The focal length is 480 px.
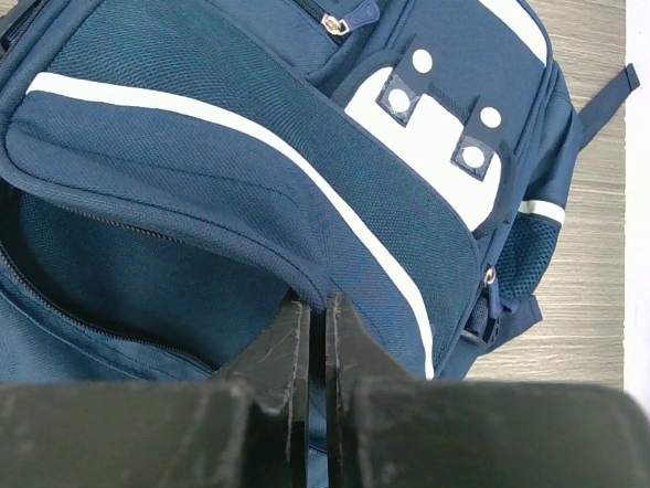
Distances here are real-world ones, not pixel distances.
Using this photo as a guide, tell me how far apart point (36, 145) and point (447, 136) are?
0.782ft

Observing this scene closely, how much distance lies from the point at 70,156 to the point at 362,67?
193mm

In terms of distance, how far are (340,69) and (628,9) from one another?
0.382 m

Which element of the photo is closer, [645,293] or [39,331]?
[39,331]

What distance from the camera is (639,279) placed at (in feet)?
1.488

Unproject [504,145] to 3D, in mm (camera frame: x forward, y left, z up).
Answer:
(328, -124, 68)

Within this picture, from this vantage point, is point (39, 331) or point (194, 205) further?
point (39, 331)

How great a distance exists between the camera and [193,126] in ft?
0.500

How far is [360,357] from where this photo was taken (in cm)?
9.2

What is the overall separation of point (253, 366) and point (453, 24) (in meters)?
0.296

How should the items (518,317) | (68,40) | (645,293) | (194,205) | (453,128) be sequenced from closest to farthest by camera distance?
(194,205) → (68,40) → (453,128) → (518,317) → (645,293)

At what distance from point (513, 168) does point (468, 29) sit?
0.323 feet

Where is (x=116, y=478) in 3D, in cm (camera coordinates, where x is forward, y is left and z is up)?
(3.0, 1.3, -1.5)

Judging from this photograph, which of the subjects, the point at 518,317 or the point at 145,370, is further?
the point at 518,317

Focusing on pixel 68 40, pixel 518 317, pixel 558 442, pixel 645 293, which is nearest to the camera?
pixel 558 442

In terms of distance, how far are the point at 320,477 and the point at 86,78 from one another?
138 mm

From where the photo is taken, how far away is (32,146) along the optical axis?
0.137 m

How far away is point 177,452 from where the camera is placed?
0.103ft

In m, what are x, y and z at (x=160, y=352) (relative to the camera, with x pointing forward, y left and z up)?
(0.196, 0.068, -0.045)

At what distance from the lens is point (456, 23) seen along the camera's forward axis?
31.3cm

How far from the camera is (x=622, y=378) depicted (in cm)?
44.7

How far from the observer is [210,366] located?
20.3cm

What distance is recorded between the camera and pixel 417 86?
0.299m
